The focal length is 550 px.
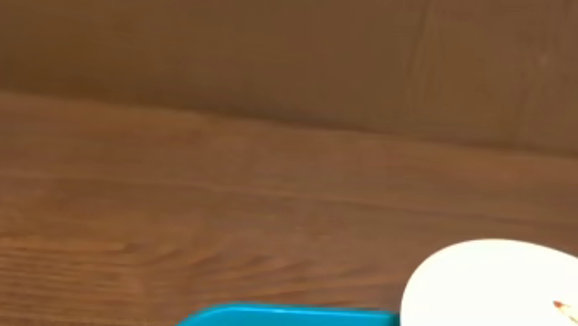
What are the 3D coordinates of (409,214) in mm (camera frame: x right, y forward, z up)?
(107, 483, -46)

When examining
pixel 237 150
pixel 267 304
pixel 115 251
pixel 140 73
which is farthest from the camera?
pixel 140 73

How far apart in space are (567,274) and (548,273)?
12mm

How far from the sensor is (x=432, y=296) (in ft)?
1.089

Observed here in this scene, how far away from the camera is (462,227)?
1.557 feet

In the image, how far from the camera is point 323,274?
391mm

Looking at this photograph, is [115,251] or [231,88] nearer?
[115,251]

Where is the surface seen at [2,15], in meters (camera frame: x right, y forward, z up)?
(-0.303, 0.587, 0.155)

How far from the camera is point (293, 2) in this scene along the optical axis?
56.8 cm

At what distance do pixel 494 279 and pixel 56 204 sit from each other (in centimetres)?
32.8

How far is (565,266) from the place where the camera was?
0.367m

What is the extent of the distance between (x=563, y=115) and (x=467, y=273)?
365 mm

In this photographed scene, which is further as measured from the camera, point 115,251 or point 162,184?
point 162,184

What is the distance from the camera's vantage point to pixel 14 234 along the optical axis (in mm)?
384

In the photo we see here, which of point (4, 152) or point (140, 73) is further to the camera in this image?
point (140, 73)

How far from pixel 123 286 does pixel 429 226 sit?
25.9 centimetres

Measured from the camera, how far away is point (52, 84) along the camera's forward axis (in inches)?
24.53

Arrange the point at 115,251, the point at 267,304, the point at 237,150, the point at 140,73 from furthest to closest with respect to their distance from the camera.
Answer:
the point at 140,73 > the point at 237,150 > the point at 115,251 > the point at 267,304

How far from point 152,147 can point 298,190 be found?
14.9 centimetres

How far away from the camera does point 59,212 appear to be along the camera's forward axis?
0.415 m

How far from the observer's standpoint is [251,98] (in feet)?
2.040

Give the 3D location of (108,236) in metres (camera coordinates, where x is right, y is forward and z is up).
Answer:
(-0.132, 0.398, -0.054)

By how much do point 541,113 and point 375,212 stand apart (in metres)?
0.285
